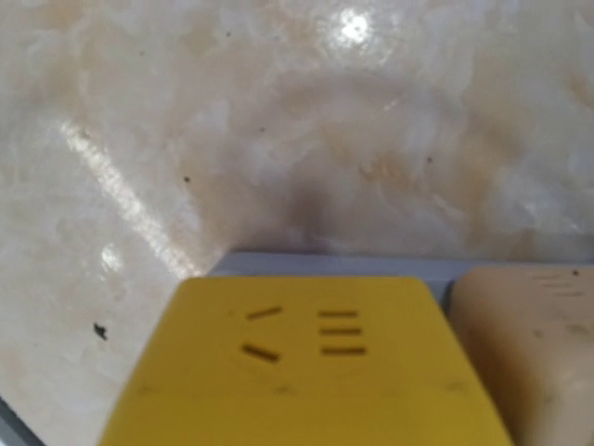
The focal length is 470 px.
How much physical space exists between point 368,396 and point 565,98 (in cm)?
13.1

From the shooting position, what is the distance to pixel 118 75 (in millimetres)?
149

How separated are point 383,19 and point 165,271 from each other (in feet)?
0.365

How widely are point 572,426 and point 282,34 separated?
0.131 metres

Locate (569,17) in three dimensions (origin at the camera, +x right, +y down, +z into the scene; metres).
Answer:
(0.093, -0.069, 0.138)

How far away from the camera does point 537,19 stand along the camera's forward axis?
13.9 centimetres

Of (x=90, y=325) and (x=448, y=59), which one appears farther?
(x=90, y=325)

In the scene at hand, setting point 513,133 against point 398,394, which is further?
point 513,133

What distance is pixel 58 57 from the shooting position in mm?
148

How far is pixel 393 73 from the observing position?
0.145 metres

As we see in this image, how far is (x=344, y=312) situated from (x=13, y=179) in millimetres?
134

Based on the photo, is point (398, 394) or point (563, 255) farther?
point (563, 255)

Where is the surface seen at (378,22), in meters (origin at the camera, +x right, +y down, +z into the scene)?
(0.027, -0.064, 0.142)

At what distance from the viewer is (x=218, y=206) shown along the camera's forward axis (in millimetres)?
156

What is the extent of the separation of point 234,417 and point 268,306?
33 millimetres

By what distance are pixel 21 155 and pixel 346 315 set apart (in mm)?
133

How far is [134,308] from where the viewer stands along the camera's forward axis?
165 mm

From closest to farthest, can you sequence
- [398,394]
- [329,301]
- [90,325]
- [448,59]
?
1. [398,394]
2. [329,301]
3. [448,59]
4. [90,325]

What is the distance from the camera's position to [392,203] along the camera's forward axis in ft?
0.504

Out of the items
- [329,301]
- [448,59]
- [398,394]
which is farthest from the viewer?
[448,59]

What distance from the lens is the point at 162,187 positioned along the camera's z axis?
0.511 ft

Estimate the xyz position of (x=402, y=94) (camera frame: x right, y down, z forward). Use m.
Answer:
(0.035, -0.041, 0.147)

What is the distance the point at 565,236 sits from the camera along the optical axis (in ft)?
0.503
